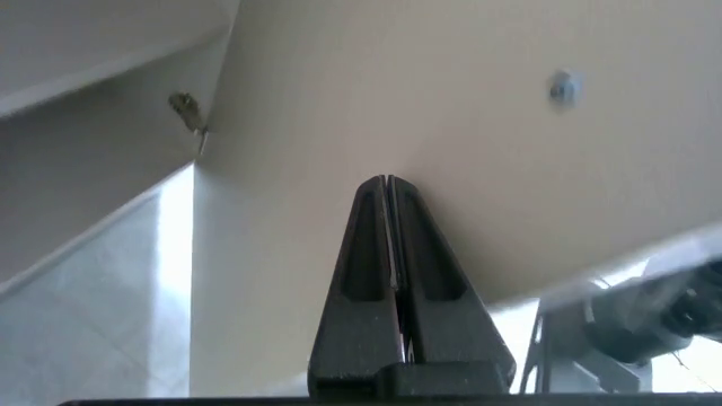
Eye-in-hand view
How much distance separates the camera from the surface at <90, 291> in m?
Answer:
0.529 m
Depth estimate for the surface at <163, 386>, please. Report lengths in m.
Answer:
0.528 m
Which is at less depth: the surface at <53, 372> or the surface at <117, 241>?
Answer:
the surface at <53, 372>
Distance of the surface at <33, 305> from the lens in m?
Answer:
0.488 m
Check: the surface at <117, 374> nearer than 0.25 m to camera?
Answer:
no
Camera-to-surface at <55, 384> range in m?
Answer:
0.476 m
